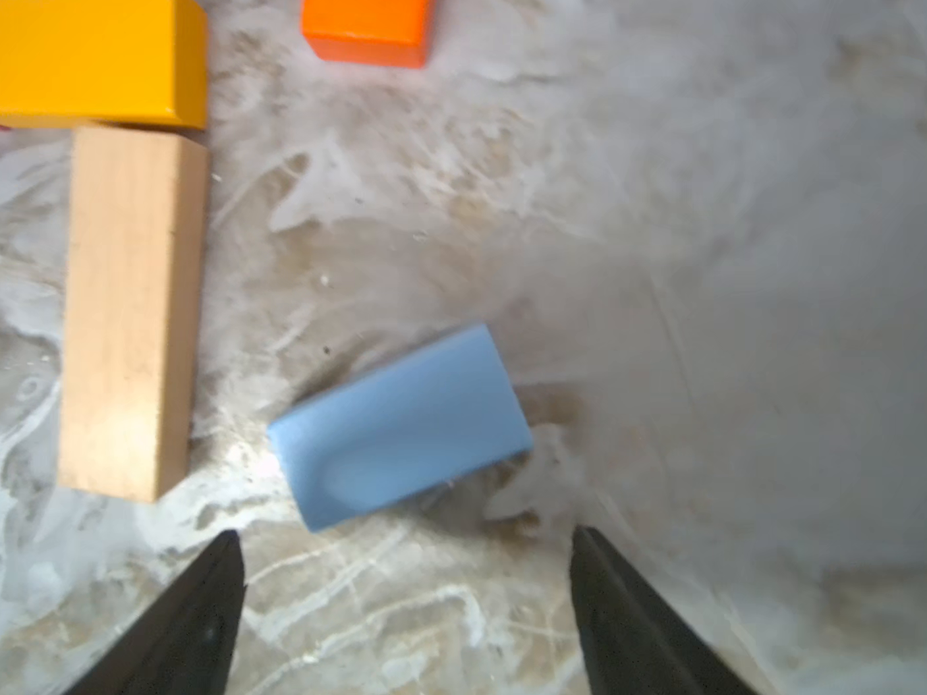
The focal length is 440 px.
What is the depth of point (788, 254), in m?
0.107
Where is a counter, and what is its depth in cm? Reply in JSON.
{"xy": [708, 181], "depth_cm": 10.8}
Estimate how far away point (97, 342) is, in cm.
11.6
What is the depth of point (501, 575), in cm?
12.1
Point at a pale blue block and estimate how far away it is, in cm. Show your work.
Pixel: (399, 418)
Edge pixels: (284, 475), (510, 384)
Size in the image = sqrt((510 - 284)^2 + (475 - 384)^2) = 244 px
Physical size ≈ 6.0 cm
Distance = focal length * physical size / size in the image = 440 * 6.0 / 244 = 10.8 cm
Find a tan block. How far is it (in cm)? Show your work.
Pixel: (130, 312)
Edge pixels: (122, 497), (142, 130)
Size in the image = sqrt((142 - 122)^2 + (497 - 130)^2) = 368 px
Physical size ≈ 8.9 cm
Distance = focal length * physical size / size in the image = 440 * 8.9 / 368 = 10.6 cm
